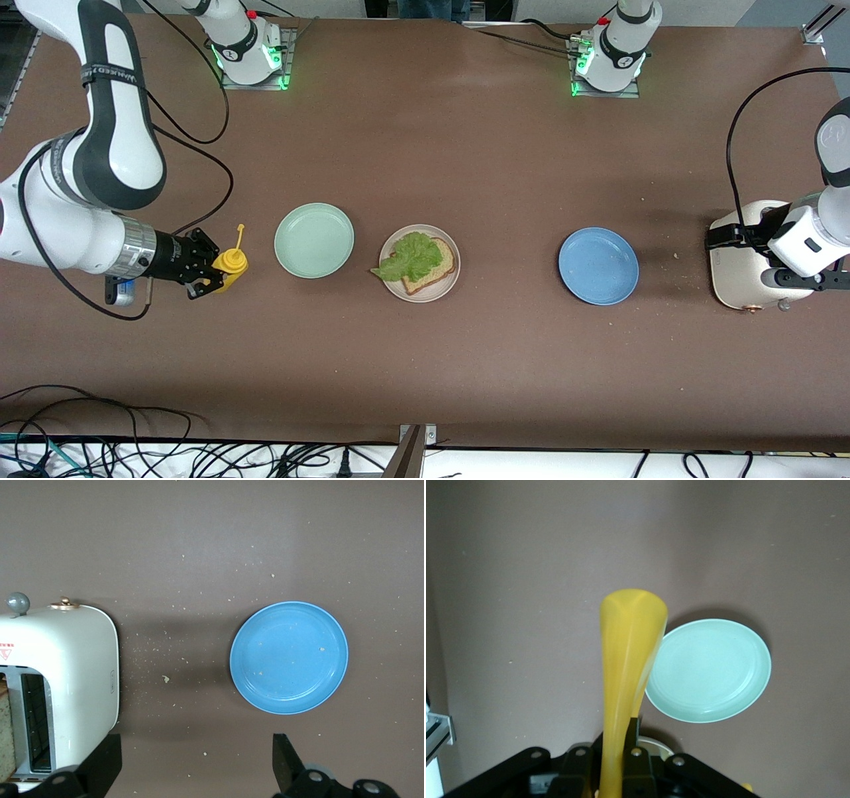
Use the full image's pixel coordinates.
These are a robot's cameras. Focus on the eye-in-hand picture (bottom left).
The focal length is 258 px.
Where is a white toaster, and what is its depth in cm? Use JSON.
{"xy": [59, 679], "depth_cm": 28.5}
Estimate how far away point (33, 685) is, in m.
0.312
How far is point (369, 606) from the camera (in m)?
0.436
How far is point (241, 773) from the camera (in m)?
0.505
